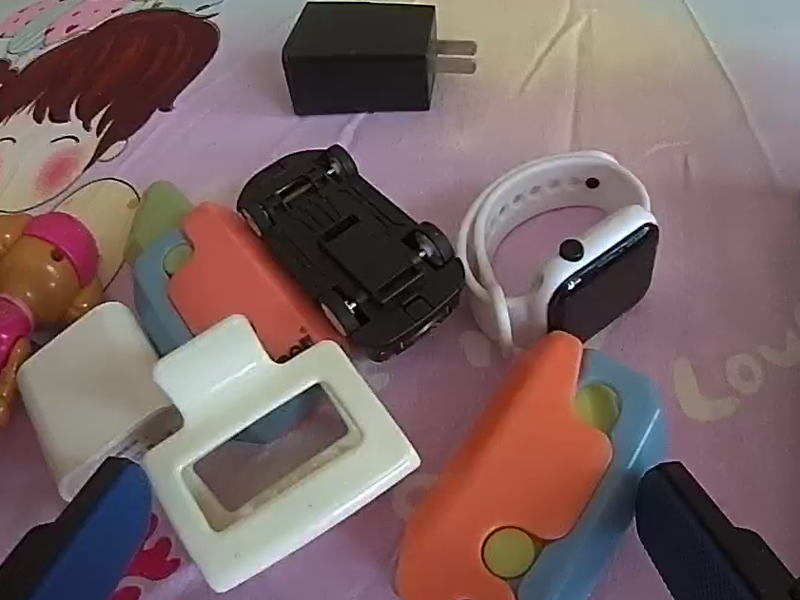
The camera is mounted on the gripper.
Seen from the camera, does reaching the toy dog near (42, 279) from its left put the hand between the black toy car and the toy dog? No.
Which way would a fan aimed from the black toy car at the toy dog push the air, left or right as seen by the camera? Left.
